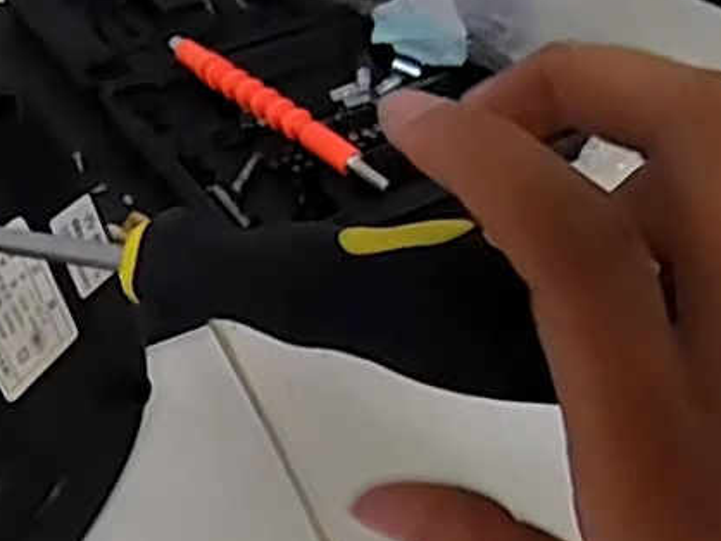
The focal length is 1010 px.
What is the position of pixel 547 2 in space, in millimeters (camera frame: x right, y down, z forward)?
(108, -154, 573)

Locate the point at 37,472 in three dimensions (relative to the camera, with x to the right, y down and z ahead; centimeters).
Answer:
(-10.5, 6.7, 34.4)

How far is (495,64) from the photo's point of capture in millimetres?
557

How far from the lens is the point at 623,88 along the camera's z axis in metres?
0.149

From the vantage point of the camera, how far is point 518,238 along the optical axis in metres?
0.141

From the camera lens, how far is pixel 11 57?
2.056 feet

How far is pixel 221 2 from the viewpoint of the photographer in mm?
658

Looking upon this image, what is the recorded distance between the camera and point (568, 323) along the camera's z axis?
139 mm

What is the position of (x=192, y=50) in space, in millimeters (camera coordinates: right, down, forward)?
(-89, -118, 554)

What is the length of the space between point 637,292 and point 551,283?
0.012 meters

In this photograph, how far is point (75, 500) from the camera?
364 mm

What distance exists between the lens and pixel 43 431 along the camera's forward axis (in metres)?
0.341

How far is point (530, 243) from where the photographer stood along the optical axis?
0.458ft
